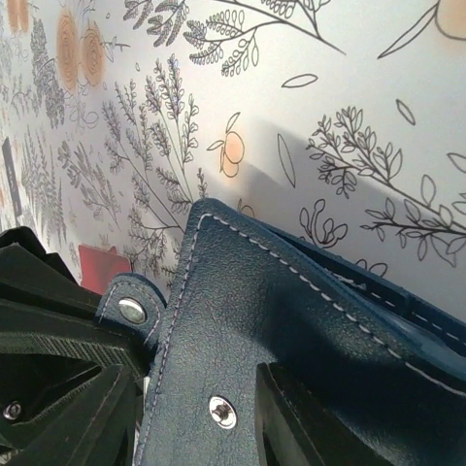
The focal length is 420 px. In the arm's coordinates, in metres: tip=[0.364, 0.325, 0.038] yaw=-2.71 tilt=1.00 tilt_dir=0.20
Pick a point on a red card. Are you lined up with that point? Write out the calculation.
Red card: at (104, 264)
Going straight down, the gripper lands at: (240, 369)
Offset right in the picture ≈ -0.152 m
Offset up in the picture ≈ -0.017 m (measured parallel to the ground, though from here the point appears above the landing spot)
Picture right, in the arm's axes = (cos(yaw), sin(yaw)) = (cos(-2.71), sin(-2.71)) = (-0.908, -0.418)
Picture up, in the arm's axes = (-sin(yaw), cos(yaw)) = (0.418, -0.908)
Move = offset right * picture right + offset up * picture up = -0.152 * (-0.908, -0.418) + (-0.017) * (0.418, -0.908) = (0.131, 0.079) m
Goal = tip + move = (0.364, 0.325) + (0.131, 0.079) = (0.495, 0.404) m
Length of the move = sqrt(0.131^2 + 0.079^2) = 0.153 m
Lined up (within 0.02 m)? 0.153 >= 0.02, so no
